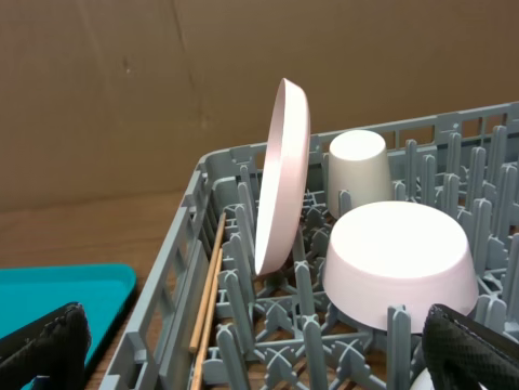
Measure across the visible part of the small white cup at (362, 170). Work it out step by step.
Physical size ≈ 6.3 cm
Edge pixels: (328, 177), (389, 166)
Size in the image = √((389 - 328)² + (177 - 166)²) = 62 px
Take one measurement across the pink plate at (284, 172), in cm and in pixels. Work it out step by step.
Physical size ≈ 15.2 cm
Edge pixels: (270, 272), (297, 86)
Size in the image = √((297 - 270)² + (272 - 86)²) = 188 px
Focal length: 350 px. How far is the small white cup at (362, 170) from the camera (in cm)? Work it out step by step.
Distance = focal length × physical size / size in the image = 350 × 6.3 / 62 = 35.6 cm
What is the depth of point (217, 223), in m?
0.489
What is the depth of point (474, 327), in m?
0.076
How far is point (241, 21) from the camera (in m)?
0.521
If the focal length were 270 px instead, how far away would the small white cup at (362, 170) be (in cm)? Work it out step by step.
Distance = focal length × physical size / size in the image = 270 × 6.3 / 62 = 27.4 cm
